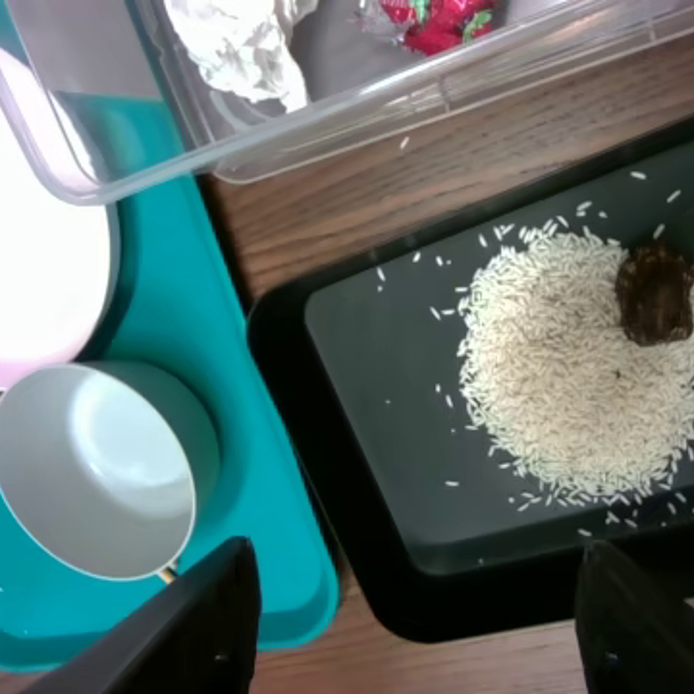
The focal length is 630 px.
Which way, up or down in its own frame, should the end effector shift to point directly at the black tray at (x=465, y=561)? down
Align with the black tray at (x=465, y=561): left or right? right
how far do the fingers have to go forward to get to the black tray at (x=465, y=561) ~18 cm
